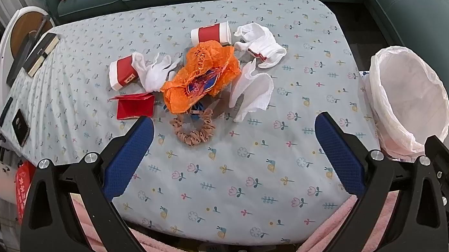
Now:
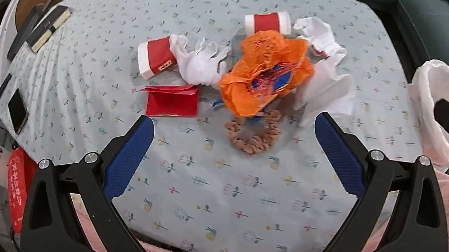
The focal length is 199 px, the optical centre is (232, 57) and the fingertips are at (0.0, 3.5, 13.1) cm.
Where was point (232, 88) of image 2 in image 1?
[171, 92]
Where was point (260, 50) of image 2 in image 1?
[197, 59]
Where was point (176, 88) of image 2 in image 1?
[136, 95]
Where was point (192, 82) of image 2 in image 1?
[148, 90]
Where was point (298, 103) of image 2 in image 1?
[232, 101]
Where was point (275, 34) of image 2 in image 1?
[211, 44]
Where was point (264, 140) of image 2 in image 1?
[200, 133]
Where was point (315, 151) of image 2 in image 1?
[249, 143]
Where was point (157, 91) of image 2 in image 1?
[123, 99]
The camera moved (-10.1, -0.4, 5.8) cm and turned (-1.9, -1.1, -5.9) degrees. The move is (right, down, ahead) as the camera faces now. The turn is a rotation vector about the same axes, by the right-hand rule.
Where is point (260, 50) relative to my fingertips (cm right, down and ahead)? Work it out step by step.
Same point in image 1: (197, 59)
Lens distortion: small
Without the rotation = (197, 59) rotated by (1.9, 1.1, 5.9) degrees = (201, 49)
Parallax in x = 201 - 260 = -59 px
Pixels from centre = 201 - 232 = -31 px
Depth = (focal length × move right - pixels from centre × move ahead) / parallax = (199 × (-10.1) - (-31) × 5.8) / (-59) = (-2009.9 - (-179.8)) / (-59) = -1830.1 / (-59) = 31.0 cm
Right of the camera = (x - centre x) × depth / focal length = (260 - 232) × 31.0 / 199 = 4.4 cm
Down from the camera = (y - centre y) × depth / focal length = (50 - 57) × 31.0 / 199 = -1.1 cm
From the fingertips = (right, down, depth) - fingertips = (4.4, -1.1, 31.0) - (0.0, 3.5, 13.1) = (4.4, -4.6, 17.9) cm
Would the fingertips close on that exact spot? no
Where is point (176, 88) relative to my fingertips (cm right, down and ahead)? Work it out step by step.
Same point in image 1: (136, 95)
Lens distortion: too large to triangulate
Depth ≈ 29.4 cm
Right of the camera ≈ -8.6 cm
Down from the camera ≈ 4.8 cm
From the fingertips = (right, down, depth) - fingertips = (-8.6, 4.8, 29.4) - (0.0, 3.5, 13.1) = (-8.6, 1.3, 16.3) cm
Would the fingertips close on that exact spot? no
